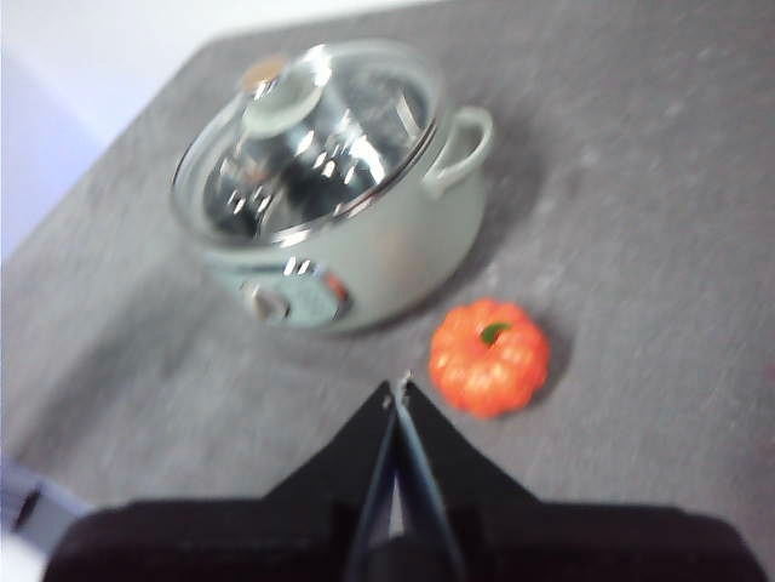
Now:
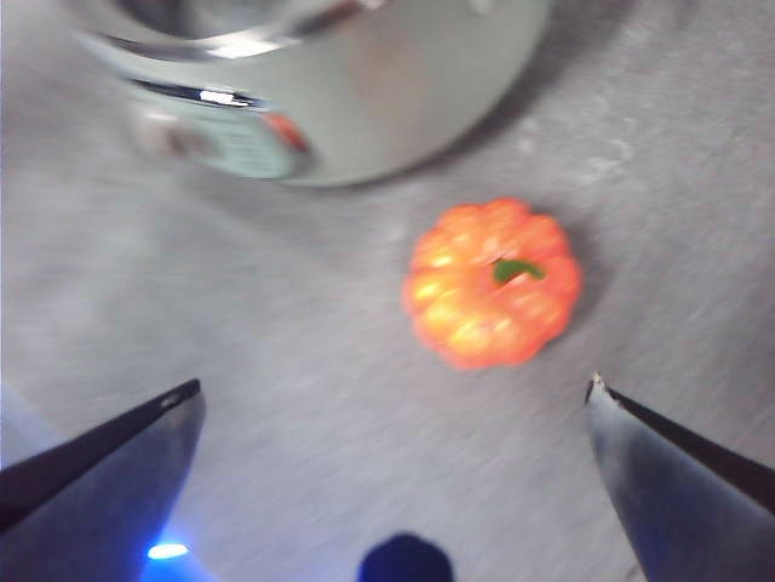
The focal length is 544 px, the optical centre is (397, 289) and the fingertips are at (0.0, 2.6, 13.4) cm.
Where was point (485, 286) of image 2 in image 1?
[480, 349]
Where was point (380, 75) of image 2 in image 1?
[387, 240]
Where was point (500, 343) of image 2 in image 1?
[498, 383]
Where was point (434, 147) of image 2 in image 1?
[430, 285]
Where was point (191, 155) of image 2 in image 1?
[276, 314]
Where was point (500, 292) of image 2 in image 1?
[491, 350]
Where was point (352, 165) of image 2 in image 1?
[377, 303]
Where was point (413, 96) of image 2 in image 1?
[409, 251]
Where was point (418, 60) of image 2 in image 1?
[408, 229]
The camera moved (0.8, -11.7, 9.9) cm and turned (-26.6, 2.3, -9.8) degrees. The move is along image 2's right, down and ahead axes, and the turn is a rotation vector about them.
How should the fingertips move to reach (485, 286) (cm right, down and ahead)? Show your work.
Same point in image 1: (480, 349)
Lens distortion: small
Corrected for the turn = (480, 349) rotated by (26.6, -2.3, 9.8) degrees = (472, 102)
Disparity in y = 102 - 286 = -184 px
Pixels from centre = 102 - 289 = -187 px
Depth = (focal length * move down - pixels from centre * move ahead) / disparity = (544 * (-11.7) - (-187) * 9.9) / (-184) = (-6364.8 - (-1851.3)) / (-184) = -4513.5 / (-184) = 24.5 cm
Right of the camera = (x - centre x) * depth / focal length = (485 - 397) * 24.5 / 544 = 4.0 cm
Down from the camera = (y - centre y) * depth / focal length = (286 - 289) * 24.5 / 544 = -0.1 cm
Offset = (right, down, depth) - fingertips = (4.0, -0.1, 24.5) - (0.0, 2.6, 13.4) = (4.0, -2.7, 11.1) cm
Between the fingers? no
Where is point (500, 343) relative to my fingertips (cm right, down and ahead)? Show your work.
Same point in image 1: (498, 383)
Lens distortion: small
Corrected for the turn = (498, 383) rotated by (26.6, -2.3, 9.8) degrees = (482, 141)
Disparity in y = 141 - 343 = -202 px
Pixels from centre = 141 - 289 = -148 px
Depth = (focal length * move down - pixels from centre * move ahead) / disparity = (544 * (-11.7) - (-148) * 9.9) / (-202) = (-6364.8 - (-1465.2)) / (-202) = -4899.6 / (-202) = 24.3 cm
Right of the camera = (x - centre x) * depth / focal length = (500 - 397) * 24.3 / 544 = 4.6 cm
Down from the camera = (y - centre y) * depth / focal length = (343 - 289) * 24.3 / 544 = 2.4 cm
Offset = (right, down, depth) - fingertips = (4.6, 2.4, 24.3) - (0.0, 2.6, 13.4) = (4.6, -0.2, 10.9) cm
Between the fingers? no
